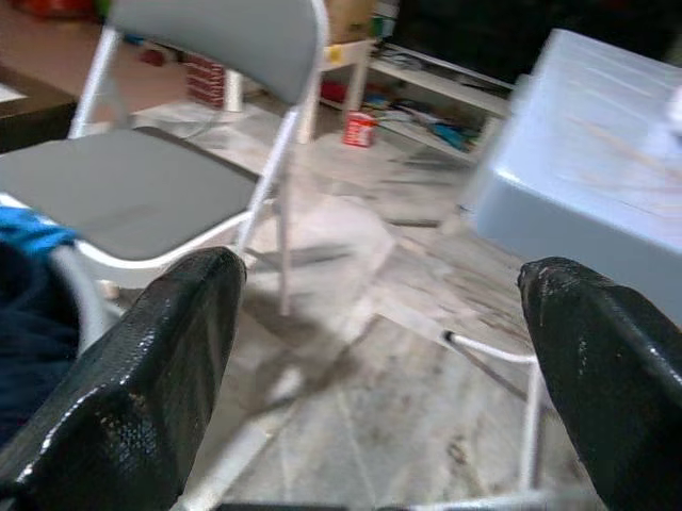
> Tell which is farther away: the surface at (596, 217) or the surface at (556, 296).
the surface at (596, 217)
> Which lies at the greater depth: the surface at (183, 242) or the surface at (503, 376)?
the surface at (503, 376)
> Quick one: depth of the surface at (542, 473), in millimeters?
923 mm
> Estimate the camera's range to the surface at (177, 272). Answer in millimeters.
82 mm
